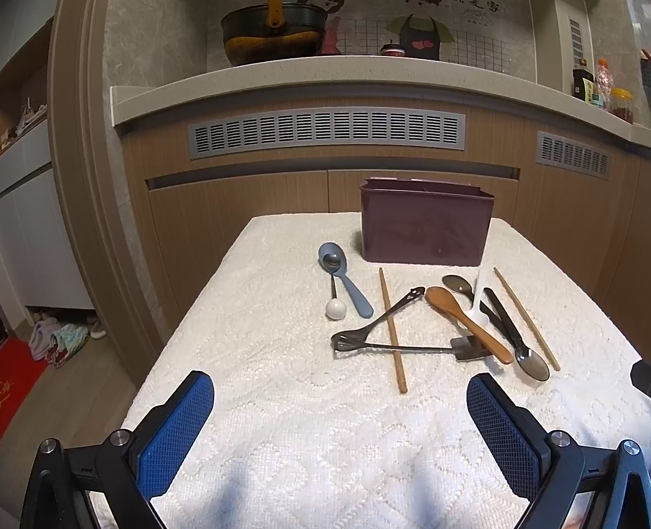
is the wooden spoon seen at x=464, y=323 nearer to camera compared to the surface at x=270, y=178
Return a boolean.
True
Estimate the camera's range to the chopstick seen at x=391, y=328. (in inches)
11.2
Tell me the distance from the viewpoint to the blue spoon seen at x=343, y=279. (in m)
0.372
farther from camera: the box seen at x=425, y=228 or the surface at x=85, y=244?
surface at x=85, y=244
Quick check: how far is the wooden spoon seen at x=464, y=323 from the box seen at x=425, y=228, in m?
0.156
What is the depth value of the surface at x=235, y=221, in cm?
65.9
